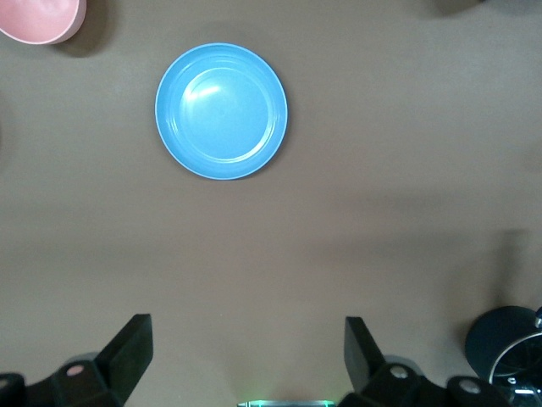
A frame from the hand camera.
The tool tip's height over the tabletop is 0.386 m.
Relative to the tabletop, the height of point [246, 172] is 0.021 m.
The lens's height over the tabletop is 0.531 m.
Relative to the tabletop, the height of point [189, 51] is 0.021 m.
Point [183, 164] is 0.021 m above the tabletop.
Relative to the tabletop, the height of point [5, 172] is 0.000 m.
